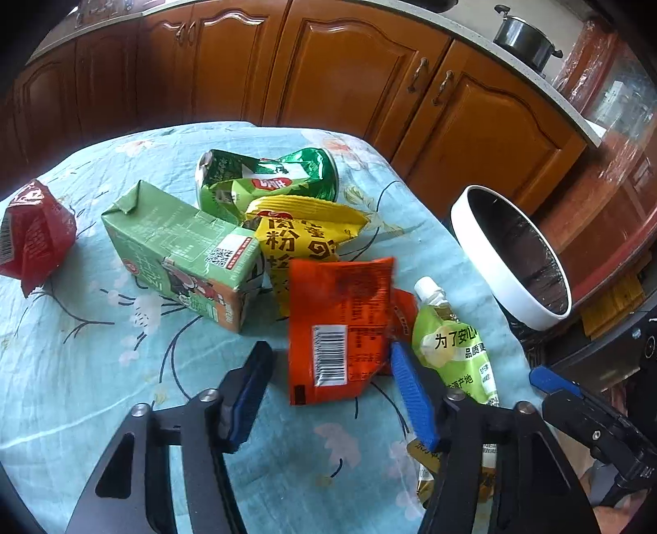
Input: What is the depth value of the point at (372, 365), in centimeters?
Output: 11.0
Input: From this vantage point, how far off is the orange wrapper at (340, 324), in centimeters?
Output: 10.7
Input: Pick the nearer of the yellow snack bag at (304, 238) and the bin at (505, 270).
Output: yellow snack bag
Input: Estimate the camera's range to the green spout pouch at (451, 341). (in centimeters)
Output: 11.9
Input: Tell me the distance from the viewpoint to the point at (358, 258). (in centimeters)
Output: 16.8
Input: What's nearer the camera in this picture, the crushed green can at (267, 180) or the green carton at (184, 255)?
Output: green carton
Input: Depth comparison between the point at (198, 175) and the point at (387, 88): which is farther?
Output: point at (387, 88)
Input: Find the distance between the point at (290, 266) and the camera. (in centimeters)
Output: 10.3
